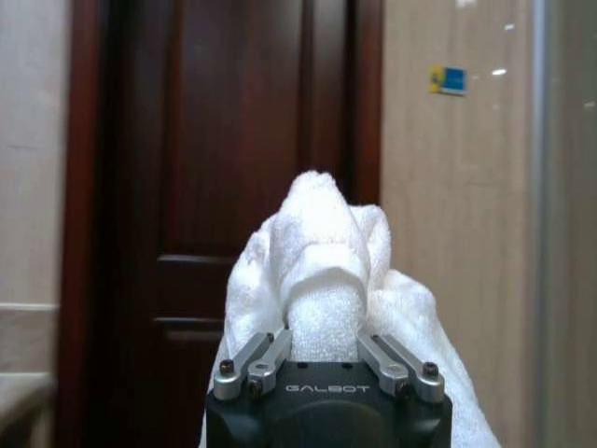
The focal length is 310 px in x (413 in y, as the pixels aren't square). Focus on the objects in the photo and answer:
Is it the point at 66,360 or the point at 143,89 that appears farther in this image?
the point at 143,89

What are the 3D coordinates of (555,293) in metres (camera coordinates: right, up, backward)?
(0.781, -0.148, -0.938)

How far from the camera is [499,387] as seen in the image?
0.923 metres

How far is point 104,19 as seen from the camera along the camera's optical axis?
78.2cm

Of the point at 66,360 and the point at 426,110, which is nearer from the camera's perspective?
the point at 66,360

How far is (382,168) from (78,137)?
2.635 ft

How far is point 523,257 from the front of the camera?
37.19 inches

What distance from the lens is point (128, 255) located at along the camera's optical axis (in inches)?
34.39

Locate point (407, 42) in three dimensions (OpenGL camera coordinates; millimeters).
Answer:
(312, 421, -910)

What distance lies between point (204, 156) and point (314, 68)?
0.395 metres

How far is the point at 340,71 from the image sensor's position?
37.66 inches

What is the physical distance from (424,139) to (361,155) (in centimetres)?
20.9

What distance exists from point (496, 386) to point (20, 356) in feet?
4.230

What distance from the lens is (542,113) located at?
3.115 ft

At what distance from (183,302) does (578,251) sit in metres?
1.212

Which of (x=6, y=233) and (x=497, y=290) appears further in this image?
(x=497, y=290)

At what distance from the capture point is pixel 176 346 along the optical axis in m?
0.893

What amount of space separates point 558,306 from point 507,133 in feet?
1.415

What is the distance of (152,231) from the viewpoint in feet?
2.902

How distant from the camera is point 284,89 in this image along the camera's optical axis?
0.938 metres

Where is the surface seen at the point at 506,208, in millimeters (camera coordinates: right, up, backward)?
(633, 49, -941)
